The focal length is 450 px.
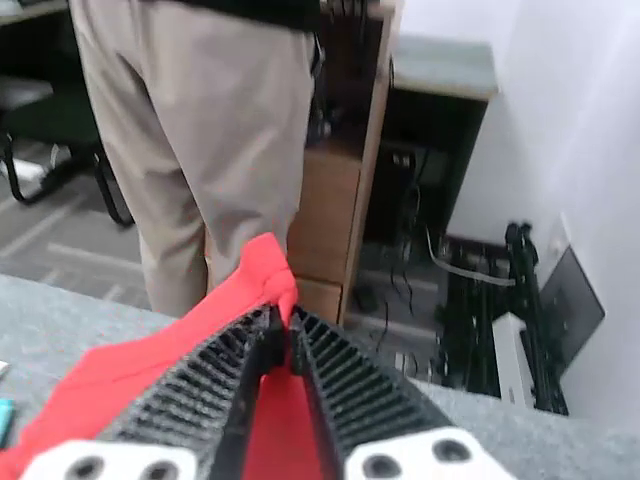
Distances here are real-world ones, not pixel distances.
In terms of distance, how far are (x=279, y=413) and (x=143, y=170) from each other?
575 millimetres

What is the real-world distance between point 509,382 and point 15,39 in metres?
1.81

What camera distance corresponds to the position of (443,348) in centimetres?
112.7

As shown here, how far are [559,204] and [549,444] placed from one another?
898 mm

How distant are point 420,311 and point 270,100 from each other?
0.89m

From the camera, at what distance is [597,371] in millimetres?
864

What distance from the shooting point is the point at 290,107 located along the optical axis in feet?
1.90

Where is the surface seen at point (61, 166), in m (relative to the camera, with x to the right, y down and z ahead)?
(-0.911, -0.244, 1.647)

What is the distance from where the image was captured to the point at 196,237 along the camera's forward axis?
73.1 centimetres

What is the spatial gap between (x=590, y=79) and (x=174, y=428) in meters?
1.19

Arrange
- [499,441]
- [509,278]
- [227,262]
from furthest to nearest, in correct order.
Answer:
1. [509,278]
2. [227,262]
3. [499,441]

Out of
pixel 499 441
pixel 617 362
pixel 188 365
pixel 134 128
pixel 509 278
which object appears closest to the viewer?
pixel 188 365

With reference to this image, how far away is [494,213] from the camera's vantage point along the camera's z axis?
128.4 centimetres

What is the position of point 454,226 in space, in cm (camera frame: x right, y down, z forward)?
(41.8, -2.3, 135.1)

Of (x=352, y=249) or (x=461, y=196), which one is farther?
(x=461, y=196)

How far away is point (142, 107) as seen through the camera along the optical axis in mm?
585

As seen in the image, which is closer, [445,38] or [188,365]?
[188,365]

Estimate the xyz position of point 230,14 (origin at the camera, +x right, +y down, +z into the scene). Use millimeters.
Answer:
(-87, -230, 477)

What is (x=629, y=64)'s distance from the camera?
921mm

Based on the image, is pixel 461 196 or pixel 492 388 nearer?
pixel 492 388

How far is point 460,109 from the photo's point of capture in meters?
1.10

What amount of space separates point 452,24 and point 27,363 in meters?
1.09

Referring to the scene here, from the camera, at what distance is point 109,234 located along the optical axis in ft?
4.58
